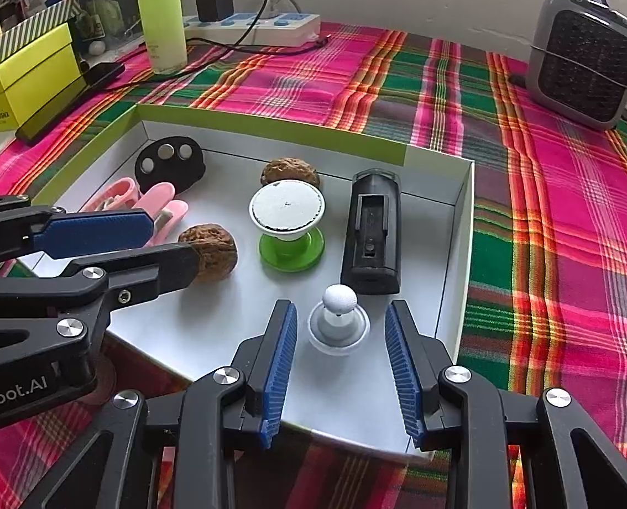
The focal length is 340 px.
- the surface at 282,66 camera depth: 31.4 centimeters
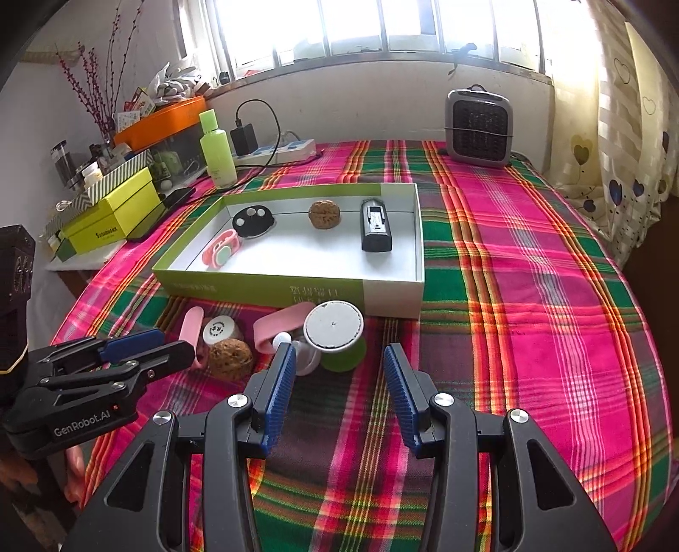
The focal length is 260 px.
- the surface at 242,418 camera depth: 7.2 centimeters
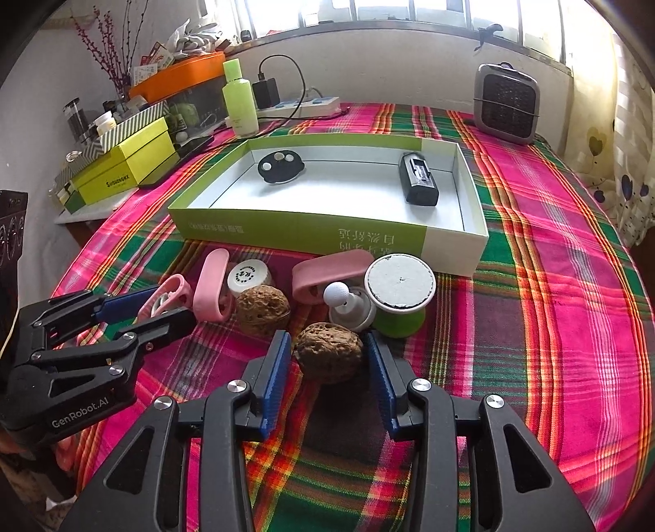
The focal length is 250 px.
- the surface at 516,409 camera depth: 8.7 centimeters
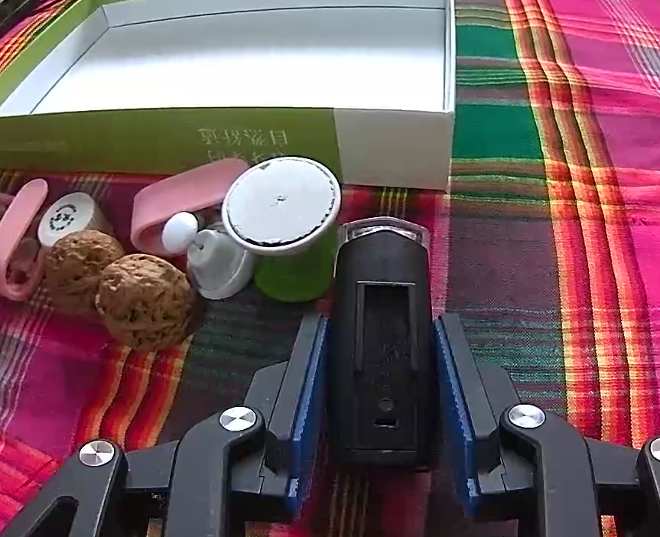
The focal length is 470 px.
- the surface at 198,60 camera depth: 23.3 centimeters
